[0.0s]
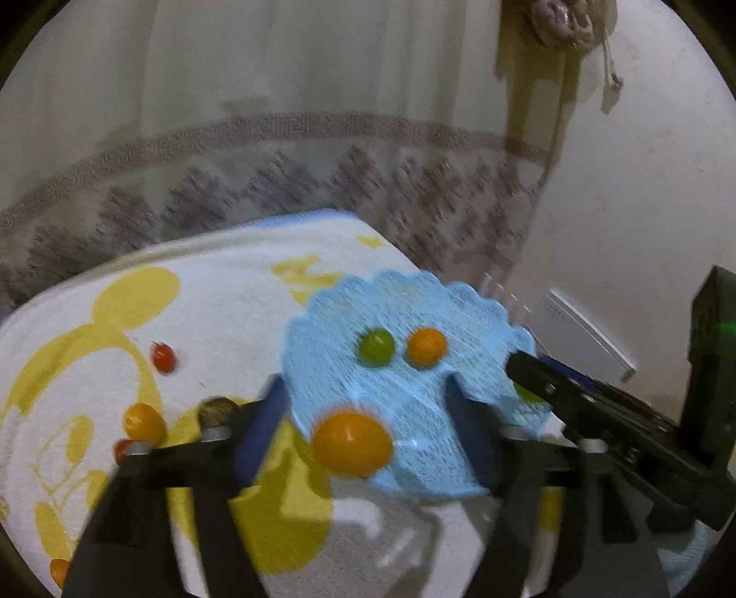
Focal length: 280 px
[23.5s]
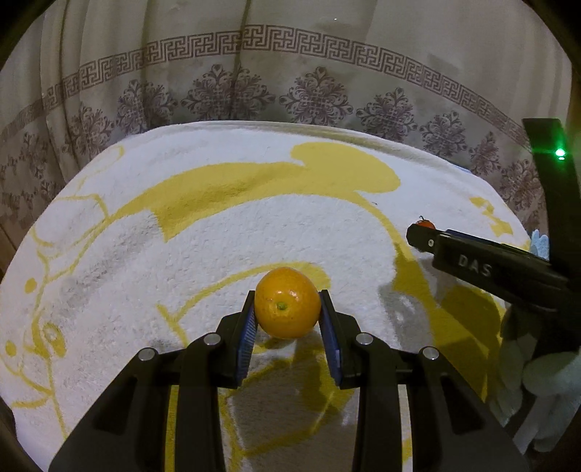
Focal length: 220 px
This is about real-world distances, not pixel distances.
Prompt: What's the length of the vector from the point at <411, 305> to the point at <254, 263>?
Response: 5.0 in

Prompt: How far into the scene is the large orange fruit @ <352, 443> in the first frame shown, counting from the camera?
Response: 3.8 in

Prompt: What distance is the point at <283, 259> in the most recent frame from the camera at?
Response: 6.6 in

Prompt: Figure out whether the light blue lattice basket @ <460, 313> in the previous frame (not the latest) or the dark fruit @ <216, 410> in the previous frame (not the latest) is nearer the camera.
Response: the dark fruit

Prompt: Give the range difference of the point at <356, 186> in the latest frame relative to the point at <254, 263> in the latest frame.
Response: 3.3 in

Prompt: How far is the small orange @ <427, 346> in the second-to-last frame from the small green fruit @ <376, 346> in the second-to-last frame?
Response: 1.8 in

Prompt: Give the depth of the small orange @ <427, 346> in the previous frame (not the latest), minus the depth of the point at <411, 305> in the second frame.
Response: 3.7 in

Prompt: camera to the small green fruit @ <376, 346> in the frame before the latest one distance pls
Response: 9.5 in

